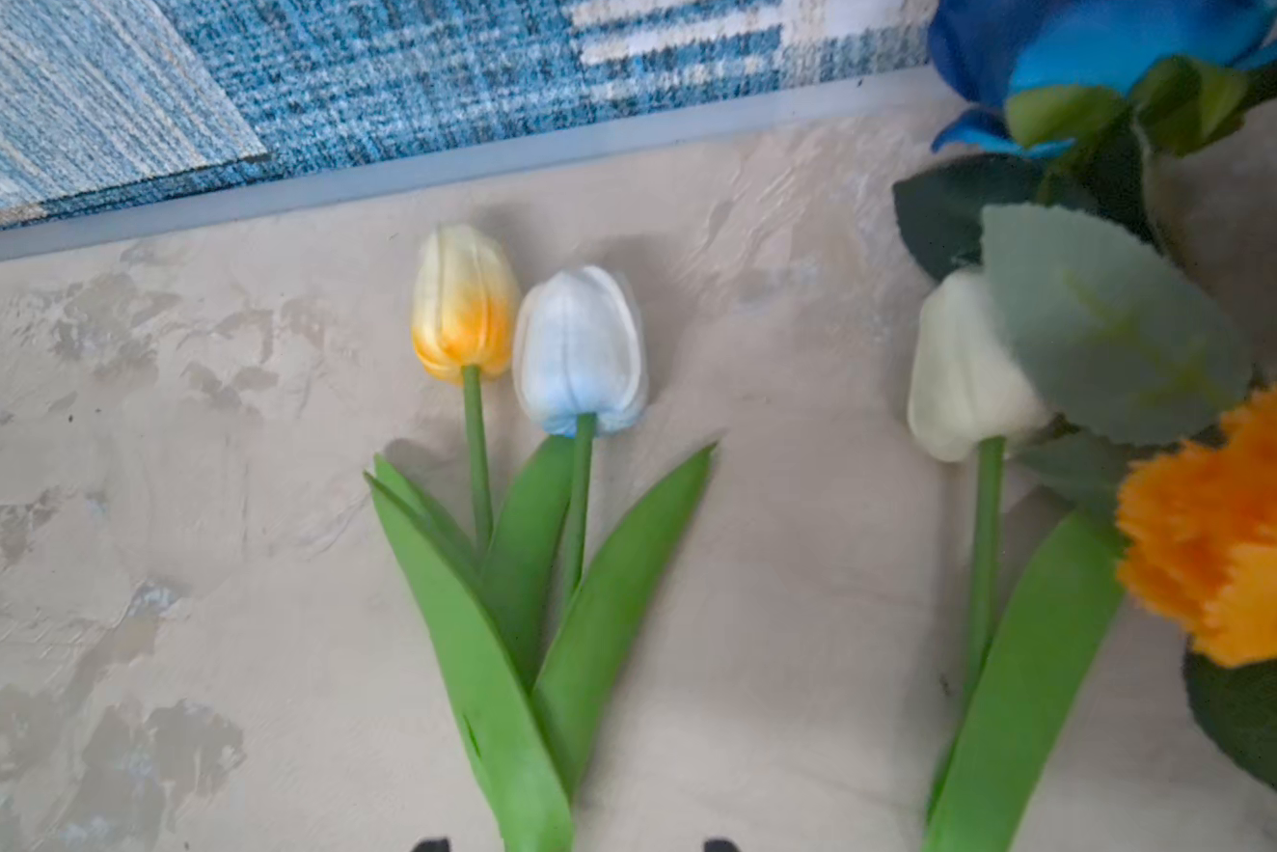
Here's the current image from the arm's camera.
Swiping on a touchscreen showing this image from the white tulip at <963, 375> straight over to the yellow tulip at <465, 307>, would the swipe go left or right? left
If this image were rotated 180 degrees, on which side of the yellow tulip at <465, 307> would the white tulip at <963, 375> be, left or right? left
